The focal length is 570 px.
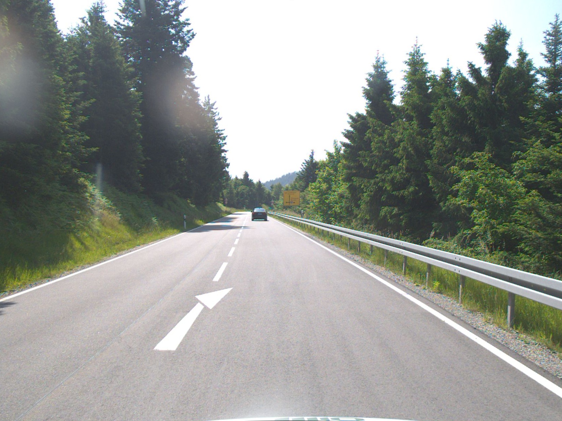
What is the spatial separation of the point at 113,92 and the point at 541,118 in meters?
28.8

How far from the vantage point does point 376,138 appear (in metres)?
39.7

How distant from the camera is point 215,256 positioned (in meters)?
18.1

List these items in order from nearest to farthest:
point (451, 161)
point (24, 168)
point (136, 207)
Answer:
1. point (24, 168)
2. point (451, 161)
3. point (136, 207)

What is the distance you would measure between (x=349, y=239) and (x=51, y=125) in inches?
455

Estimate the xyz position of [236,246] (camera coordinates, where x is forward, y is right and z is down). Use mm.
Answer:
(22774, -1787, 1371)

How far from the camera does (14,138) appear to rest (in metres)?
19.4

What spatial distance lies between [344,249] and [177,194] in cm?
5440

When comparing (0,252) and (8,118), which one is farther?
(8,118)

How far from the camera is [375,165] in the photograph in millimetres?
38951

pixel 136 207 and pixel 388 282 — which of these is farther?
pixel 136 207

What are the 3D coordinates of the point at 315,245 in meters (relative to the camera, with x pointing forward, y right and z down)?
(23.61, 1.45, 1.40)

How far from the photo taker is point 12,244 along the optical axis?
16.2m

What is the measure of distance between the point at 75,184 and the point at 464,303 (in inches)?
1006

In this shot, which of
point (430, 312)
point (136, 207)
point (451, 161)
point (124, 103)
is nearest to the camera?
point (430, 312)

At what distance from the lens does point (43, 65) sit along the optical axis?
21531 mm

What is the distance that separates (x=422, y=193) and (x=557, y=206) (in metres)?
15.2

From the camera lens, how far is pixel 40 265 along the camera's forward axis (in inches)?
654

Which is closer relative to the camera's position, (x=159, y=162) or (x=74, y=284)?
(x=74, y=284)

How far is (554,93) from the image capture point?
88.0 feet

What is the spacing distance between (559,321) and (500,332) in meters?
0.87

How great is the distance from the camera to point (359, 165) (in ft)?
146

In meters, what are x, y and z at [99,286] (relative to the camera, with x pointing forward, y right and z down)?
(11.52, -3.66, 1.47)
